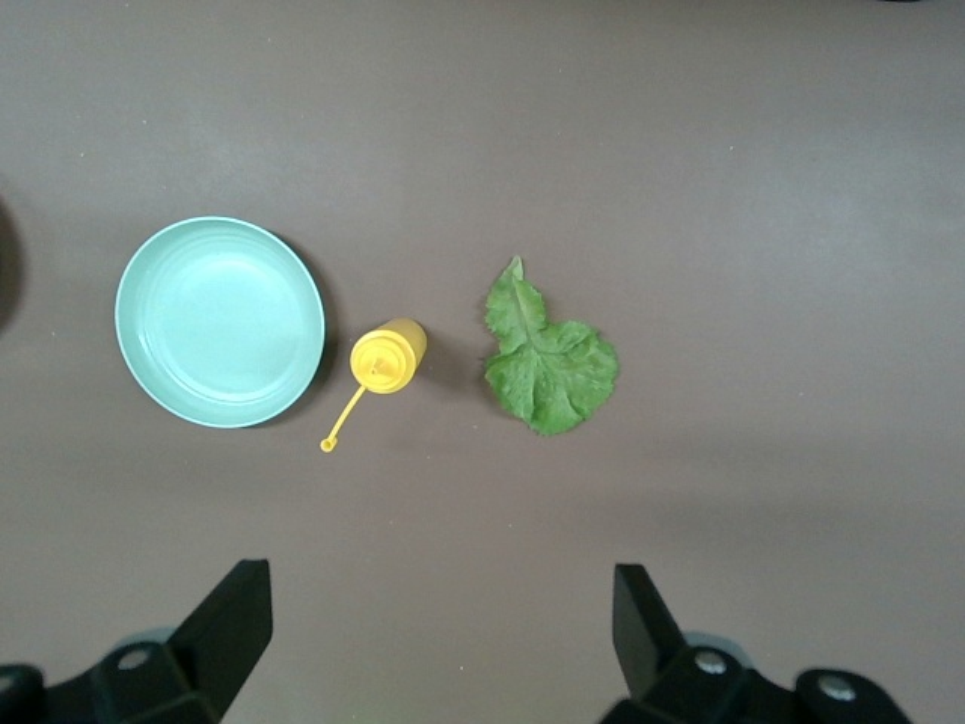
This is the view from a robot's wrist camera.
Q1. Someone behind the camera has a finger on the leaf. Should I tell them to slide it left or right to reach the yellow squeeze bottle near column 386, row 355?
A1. Left

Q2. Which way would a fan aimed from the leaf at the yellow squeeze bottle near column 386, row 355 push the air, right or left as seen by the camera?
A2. Left

